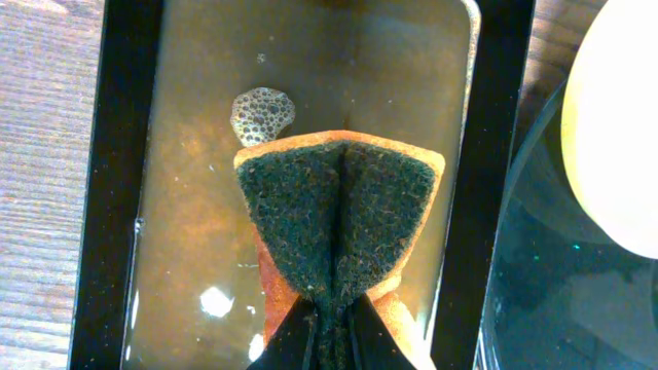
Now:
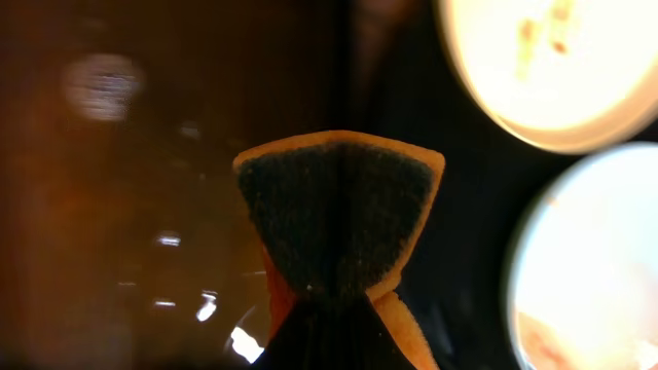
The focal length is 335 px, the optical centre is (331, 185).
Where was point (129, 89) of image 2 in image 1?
[278, 123]
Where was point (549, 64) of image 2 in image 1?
out of view
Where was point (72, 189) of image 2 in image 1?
[215, 211]
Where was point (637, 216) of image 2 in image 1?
out of view
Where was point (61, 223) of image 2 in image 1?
[200, 242]
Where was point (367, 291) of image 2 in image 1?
on the gripper
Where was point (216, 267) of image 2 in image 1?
hidden
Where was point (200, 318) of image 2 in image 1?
hidden
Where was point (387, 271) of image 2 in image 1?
on the gripper
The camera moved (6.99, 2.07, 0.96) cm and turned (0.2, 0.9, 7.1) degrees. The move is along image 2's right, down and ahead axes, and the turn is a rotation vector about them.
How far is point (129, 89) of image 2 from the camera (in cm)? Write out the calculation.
In image 1: (278, 123)
Lens distortion: small
Corrected for the turn = (278, 123) rotated by (-0.2, -0.9, -7.1) degrees = (265, 131)
Disparity in x = 265 − 129 = 136 px
Pixels from centre = 265 − 331 = -66 px
Depth = (focal length × move right − pixels from centre × move ahead) / disparity = (335 × 6.99 − (-66) × 0.96) / 136 = (2341.65 − (-63.36)) / 136 = 2405.01 / 136 = 17.7 cm
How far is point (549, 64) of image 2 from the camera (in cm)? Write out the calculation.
In image 1: out of view, so can't triangulate
Estimated depth ≈ 20.0 cm
